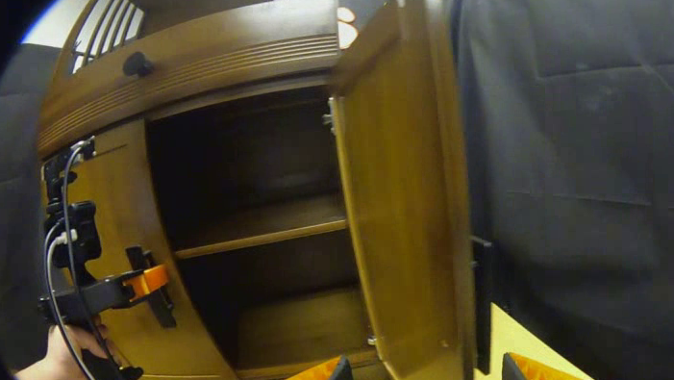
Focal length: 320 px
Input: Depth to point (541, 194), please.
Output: Approx. 72.3 centimetres.
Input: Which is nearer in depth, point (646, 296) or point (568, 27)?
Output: Point (646, 296).
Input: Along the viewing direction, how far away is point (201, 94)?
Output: Approx. 34.5 centimetres.
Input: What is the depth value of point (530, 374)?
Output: Approx. 8.7 centimetres.
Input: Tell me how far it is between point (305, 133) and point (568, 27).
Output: Approx. 76.8 centimetres.
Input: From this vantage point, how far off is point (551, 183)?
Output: Approx. 69.1 centimetres.
